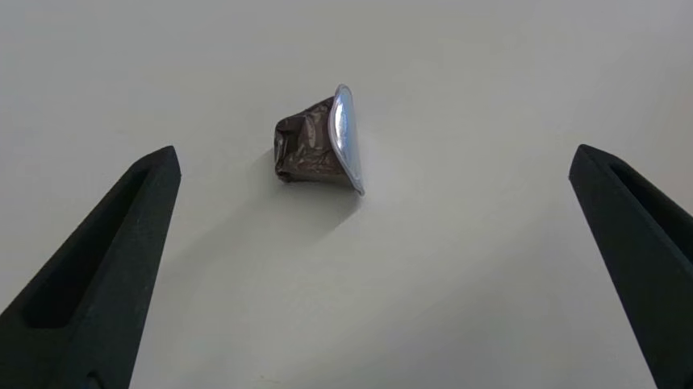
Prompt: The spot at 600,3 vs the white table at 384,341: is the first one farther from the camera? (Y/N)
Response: Y.

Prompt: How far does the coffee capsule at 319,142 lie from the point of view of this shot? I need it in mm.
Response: Close to 168 mm.

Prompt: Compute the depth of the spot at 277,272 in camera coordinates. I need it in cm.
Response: I'd say 17.0 cm.

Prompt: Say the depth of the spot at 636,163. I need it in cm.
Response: It's 19.4 cm away.

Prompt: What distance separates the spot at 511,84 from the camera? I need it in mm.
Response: Roughly 202 mm from the viewpoint.

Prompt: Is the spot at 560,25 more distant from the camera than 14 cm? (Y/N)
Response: Y.

